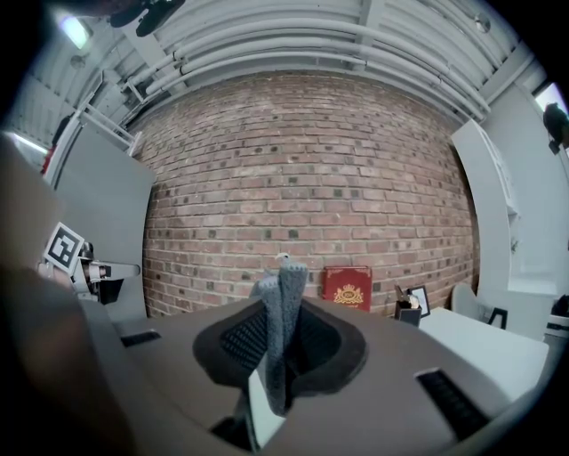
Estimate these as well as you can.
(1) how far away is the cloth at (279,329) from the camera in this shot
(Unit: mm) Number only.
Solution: 86
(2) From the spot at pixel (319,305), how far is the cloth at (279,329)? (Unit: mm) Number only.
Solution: 36
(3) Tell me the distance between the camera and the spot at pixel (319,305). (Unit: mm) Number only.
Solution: 84
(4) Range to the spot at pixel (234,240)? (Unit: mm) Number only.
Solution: 557
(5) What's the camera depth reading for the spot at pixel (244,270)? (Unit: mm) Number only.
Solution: 537
